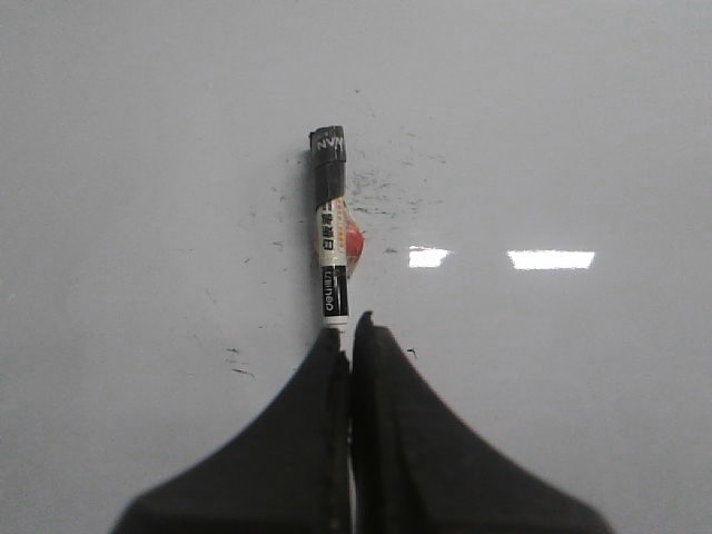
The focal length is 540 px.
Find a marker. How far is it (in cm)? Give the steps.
Location: (327, 139)
Endpoints: (317, 230), (346, 228)
Apparent size = sqrt((346 - 317)^2 + (230 - 228)^2) = 29 px
True size ≈ 1.6 cm
Depth = focal length * true size / apparent size = 540 * 1.6 / 29 = 29.8 cm
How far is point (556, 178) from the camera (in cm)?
33.3
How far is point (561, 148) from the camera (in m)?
0.34
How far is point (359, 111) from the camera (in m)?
0.34
